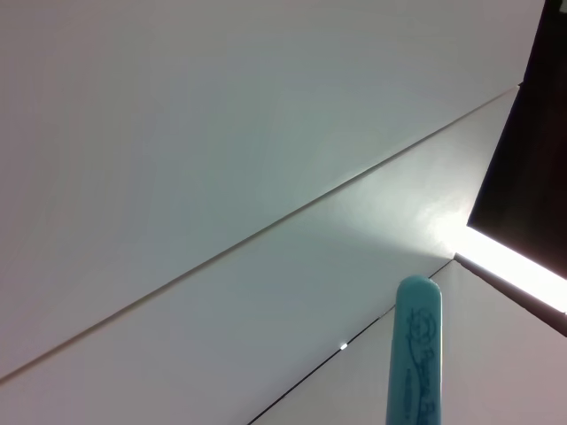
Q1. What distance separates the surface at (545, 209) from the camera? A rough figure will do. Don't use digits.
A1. one hundred twenty-nine inches

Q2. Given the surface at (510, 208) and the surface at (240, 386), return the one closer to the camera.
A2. the surface at (240, 386)

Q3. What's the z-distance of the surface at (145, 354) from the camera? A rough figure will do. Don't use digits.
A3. twenty-two inches

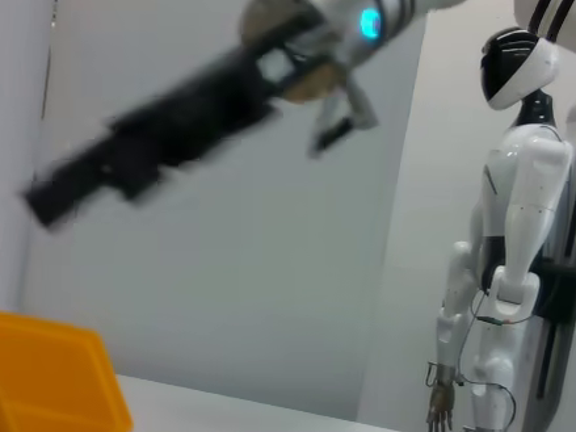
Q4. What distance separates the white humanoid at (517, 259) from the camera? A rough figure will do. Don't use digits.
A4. seventy-three inches

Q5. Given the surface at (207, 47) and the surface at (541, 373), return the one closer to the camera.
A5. the surface at (207, 47)

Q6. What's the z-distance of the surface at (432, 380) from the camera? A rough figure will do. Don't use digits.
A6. ninety-eight inches

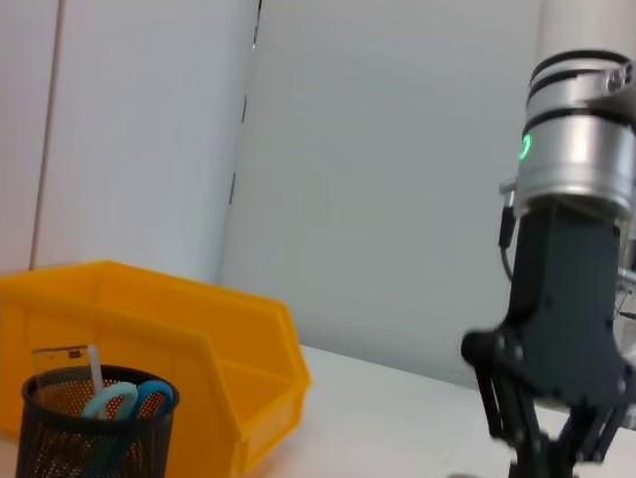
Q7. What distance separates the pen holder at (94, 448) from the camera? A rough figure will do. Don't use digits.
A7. fourteen inches

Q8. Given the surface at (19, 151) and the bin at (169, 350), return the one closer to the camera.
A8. the bin at (169, 350)

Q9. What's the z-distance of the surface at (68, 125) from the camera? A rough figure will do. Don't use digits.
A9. twenty-three inches

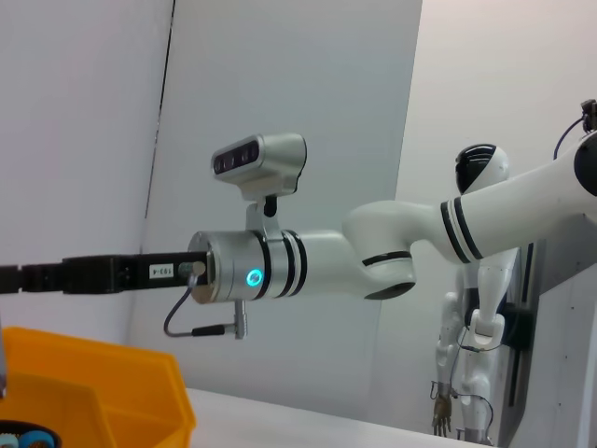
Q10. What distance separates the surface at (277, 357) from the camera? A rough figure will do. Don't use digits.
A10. thirty-five inches

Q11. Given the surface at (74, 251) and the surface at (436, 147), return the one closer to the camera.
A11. the surface at (74, 251)

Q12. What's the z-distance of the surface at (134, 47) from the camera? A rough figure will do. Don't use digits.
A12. thirty-three inches

